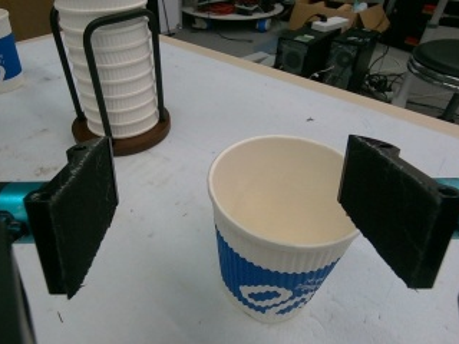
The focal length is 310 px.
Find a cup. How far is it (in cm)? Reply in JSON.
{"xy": [274, 247], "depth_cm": 12.7}
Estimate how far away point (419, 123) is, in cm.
36.5
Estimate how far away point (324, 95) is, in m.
0.416
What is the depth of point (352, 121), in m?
0.367
